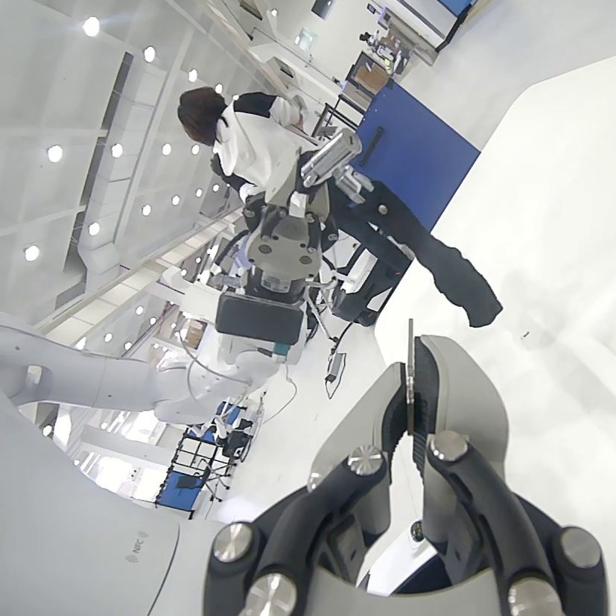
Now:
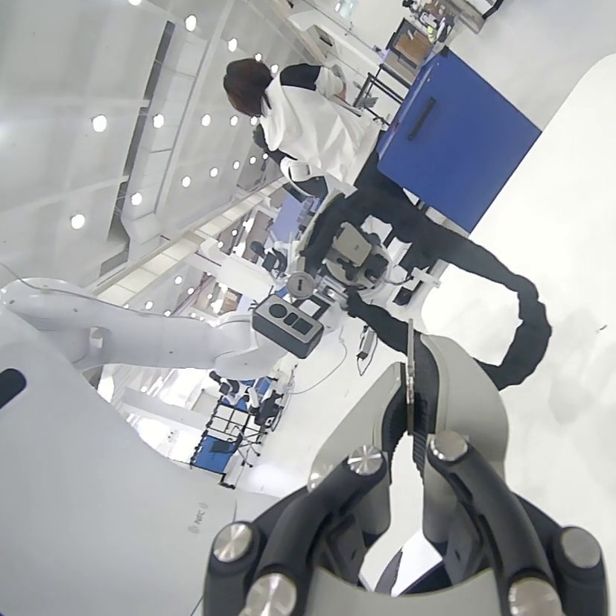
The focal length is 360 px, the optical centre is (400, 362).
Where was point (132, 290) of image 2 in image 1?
[89, 322]
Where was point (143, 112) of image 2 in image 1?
[101, 141]
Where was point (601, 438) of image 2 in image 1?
[522, 438]
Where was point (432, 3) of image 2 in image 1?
[388, 37]
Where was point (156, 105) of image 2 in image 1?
[115, 135]
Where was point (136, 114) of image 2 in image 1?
[94, 143]
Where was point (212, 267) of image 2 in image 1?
[175, 296]
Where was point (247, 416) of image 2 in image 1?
[215, 448]
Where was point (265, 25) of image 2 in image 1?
[225, 57]
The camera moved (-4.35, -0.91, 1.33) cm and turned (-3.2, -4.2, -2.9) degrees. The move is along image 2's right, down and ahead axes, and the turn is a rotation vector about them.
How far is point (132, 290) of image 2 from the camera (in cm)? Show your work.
In image 1: (89, 322)
Lens distortion: too large to triangulate
Depth by eye ~ 509.1 cm
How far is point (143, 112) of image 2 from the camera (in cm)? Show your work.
In image 1: (101, 141)
Lens distortion: too large to triangulate
Depth by eye ~ 423.4 cm
